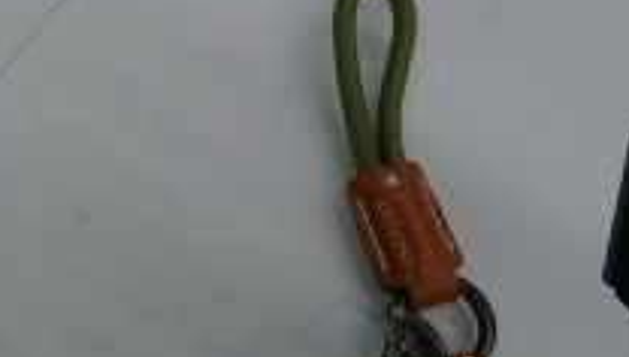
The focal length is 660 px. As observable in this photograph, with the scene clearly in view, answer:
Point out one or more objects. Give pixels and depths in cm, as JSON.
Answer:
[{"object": "keychain", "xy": [400, 237], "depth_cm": 18.4}]

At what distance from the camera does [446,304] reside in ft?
0.626

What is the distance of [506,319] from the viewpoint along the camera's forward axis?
19.2 cm

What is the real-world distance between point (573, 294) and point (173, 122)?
0.411 feet

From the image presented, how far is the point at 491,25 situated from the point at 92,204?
0.143 metres

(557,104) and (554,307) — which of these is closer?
(554,307)

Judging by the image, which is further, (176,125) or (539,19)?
(539,19)

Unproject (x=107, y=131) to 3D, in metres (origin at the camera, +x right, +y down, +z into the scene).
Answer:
(-0.065, -0.015, 0.200)

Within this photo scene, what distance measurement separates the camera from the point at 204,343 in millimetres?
180

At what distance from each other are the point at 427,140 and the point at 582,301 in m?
0.061

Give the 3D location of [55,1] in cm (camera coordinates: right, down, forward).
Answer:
(-9.0, -6.1, 21.5)

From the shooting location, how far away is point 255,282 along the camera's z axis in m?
0.187

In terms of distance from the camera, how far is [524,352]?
0.189 meters

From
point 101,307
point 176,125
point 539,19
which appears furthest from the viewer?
point 539,19

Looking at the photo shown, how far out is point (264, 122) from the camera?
0.677 feet

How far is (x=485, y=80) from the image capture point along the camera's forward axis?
219 millimetres

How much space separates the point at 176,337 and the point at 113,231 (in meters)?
0.036

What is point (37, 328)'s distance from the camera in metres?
0.176
